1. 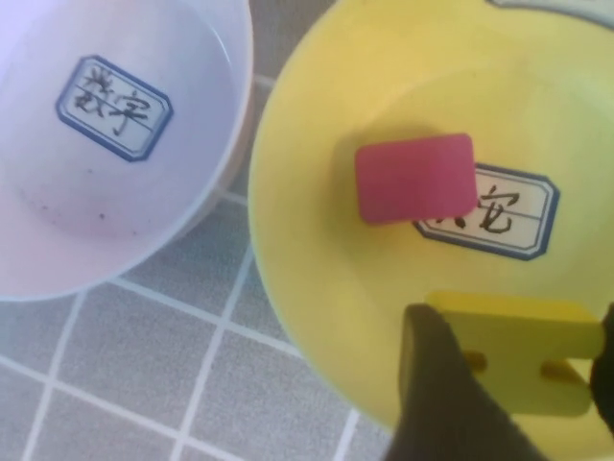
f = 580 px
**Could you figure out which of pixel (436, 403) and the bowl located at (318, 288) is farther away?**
Given pixel (436, 403) and the bowl located at (318, 288), the farther one from the lens is the bowl located at (318, 288).

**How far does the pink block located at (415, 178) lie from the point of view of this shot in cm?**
From where the picture was taken, the pink block located at (415, 178) is about 16.5 cm away.

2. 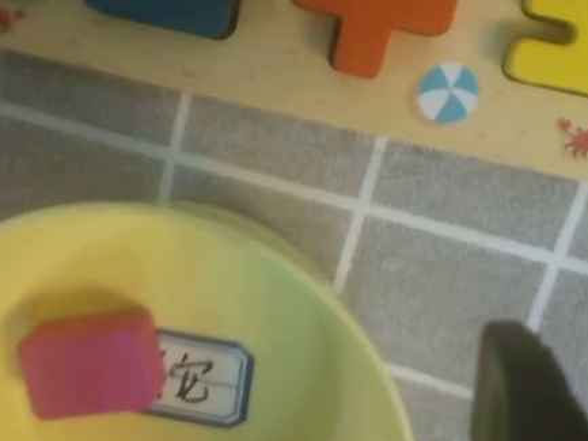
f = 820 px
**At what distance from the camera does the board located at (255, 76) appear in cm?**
From the viewpoint of this photo, the board located at (255, 76) is 19.0 cm away.

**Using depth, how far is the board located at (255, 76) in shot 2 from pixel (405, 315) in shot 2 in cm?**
Straight-line distance, the board located at (255, 76) in shot 2 to pixel (405, 315) in shot 2: 7.0 cm.

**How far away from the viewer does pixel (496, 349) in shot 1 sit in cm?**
Pixel (496, 349) in shot 1 appears at a camera distance of 11.8 cm.

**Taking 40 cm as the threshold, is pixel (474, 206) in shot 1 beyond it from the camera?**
No

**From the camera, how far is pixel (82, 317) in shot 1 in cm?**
From where the picture was taken, pixel (82, 317) in shot 1 is about 19.4 cm away.

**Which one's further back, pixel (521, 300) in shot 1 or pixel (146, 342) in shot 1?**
Given pixel (521, 300) in shot 1 and pixel (146, 342) in shot 1, the farther one from the lens is pixel (146, 342) in shot 1.

